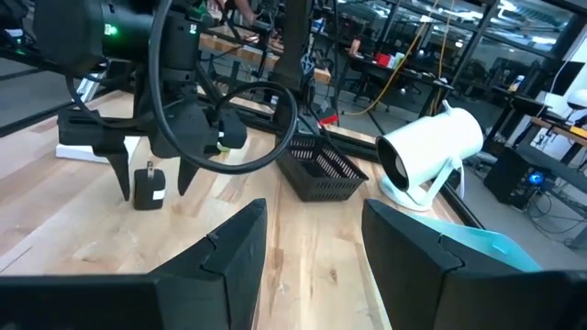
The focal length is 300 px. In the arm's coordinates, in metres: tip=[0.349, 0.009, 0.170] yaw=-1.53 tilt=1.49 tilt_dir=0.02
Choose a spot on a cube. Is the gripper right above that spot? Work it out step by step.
Cube: pixel (149, 193)
Spot straight below the gripper: below the image
Error right in the image ≈ -0.139 m
Error up in the image ≈ 0.196 m
Image right, in the arm's axes = (cos(yaw), sin(yaw)) = (cos(-1.53), sin(-1.53)) = (0.041, -0.999)
Image up, in the arm's axes = (-sin(yaw), cos(yaw)) = (0.999, 0.041)
Move = error right × image right + error up × image up = -0.139 × (0.041, -0.999) + 0.196 × (0.999, 0.041) = (0.190, 0.147) m
Target = tip + move = (0.349, 0.009) + (0.190, 0.147) = (0.539, 0.156) m
Length of the move = √(0.190² + 0.147²) = 0.240 m
Lined up (within 0.02 m)? 0.240 ≥ 0.02, so no
